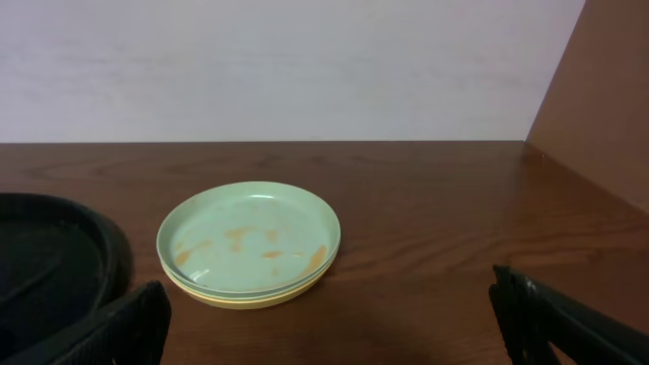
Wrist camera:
[request] How far is the mint-green plate seen at (x=248, y=236) in front of your fingers, counting only the gripper's forward direction?
a: 0.45 m b: 0.11 m c: 0.06 m d: 0.23 m
[reply] d
[request] Tell me the sideways distance I'd have to cover to line up with the mint-green plate seen at (x=248, y=236).
a: right: 0.08 m b: left: 0.08 m
[reply] b
